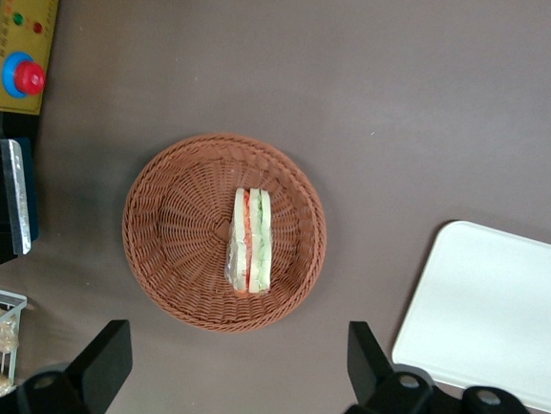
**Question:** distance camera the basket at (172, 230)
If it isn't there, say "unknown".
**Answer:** 570 millimetres

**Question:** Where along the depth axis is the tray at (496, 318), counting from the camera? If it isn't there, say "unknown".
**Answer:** 584 millimetres

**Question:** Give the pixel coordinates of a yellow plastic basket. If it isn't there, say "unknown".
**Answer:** unknown

